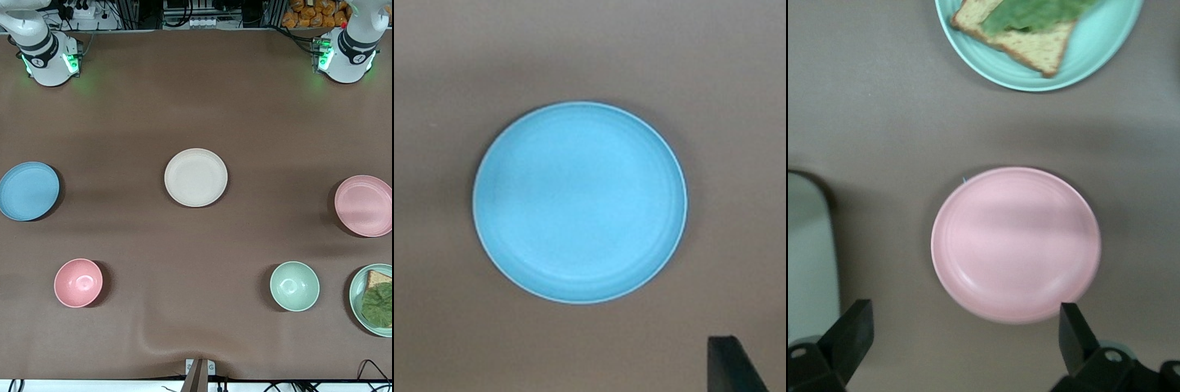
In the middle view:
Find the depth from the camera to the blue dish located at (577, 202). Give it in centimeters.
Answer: 57.2 centimeters.
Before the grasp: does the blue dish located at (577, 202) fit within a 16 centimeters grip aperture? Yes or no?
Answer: No.
